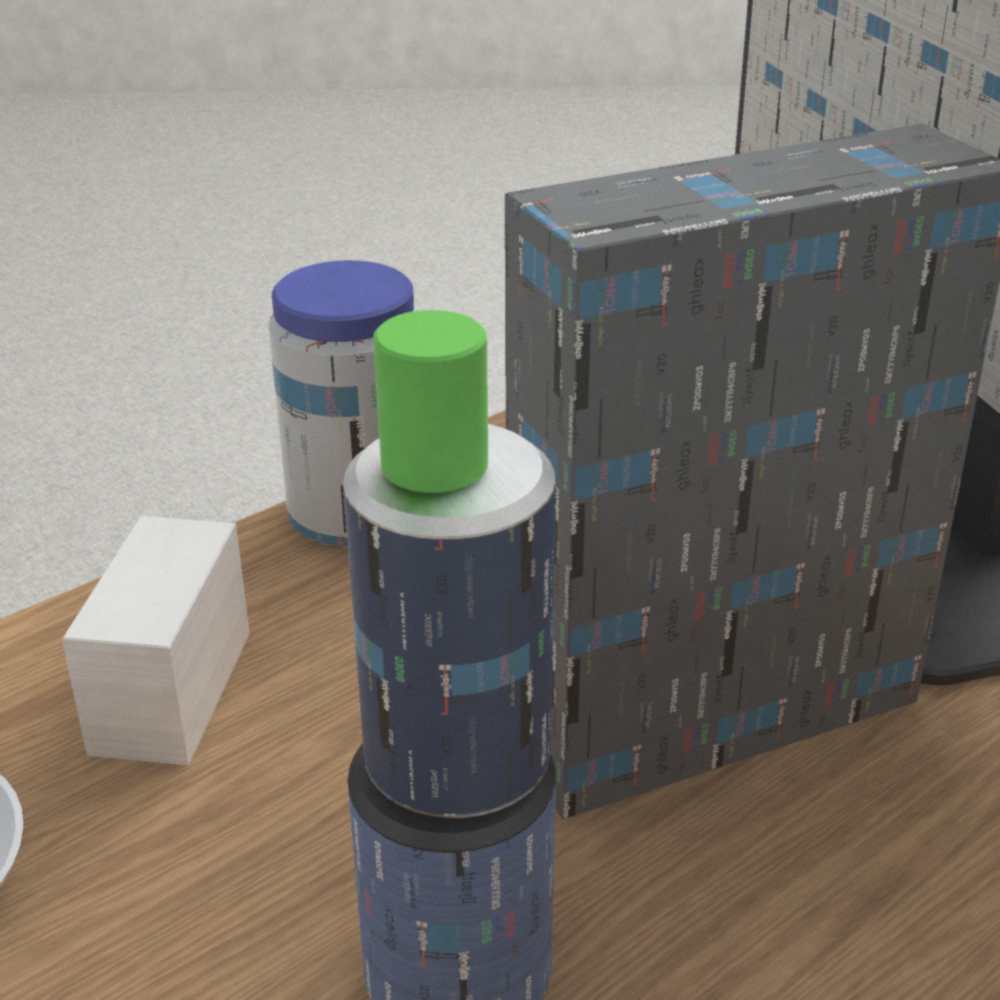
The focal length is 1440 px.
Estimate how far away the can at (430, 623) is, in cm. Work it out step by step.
Physical size ≈ 6.4 cm
Opposite edges: (354, 629), (552, 614)
Apparent size = sqrt((552 - 354)^2 + (629 - 614)^2) = 199 px
Distance = focal length * physical size / apparent size = 1440 * 6.4 / 199 = 46.3 cm
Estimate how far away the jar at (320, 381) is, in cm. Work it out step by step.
Physical size ≈ 14.1 cm
Opposite edges: (286, 500), (356, 260)
Apparent size = sqrt((356 - 286)^2 + (500 - 260)^2) = 250 px
Distance = focal length * physical size / apparent size = 1440 * 14.1 / 250 = 81.2 cm
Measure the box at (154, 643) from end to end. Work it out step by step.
Physical size ≈ 12.0 cm
Opposite edges: (144, 760), (166, 518)
Apparent size = sqrt((166 - 144)^2 + (760 - 518)^2) = 243 px
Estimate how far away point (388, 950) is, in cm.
52.1
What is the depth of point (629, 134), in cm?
344.4
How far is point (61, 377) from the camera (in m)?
2.412
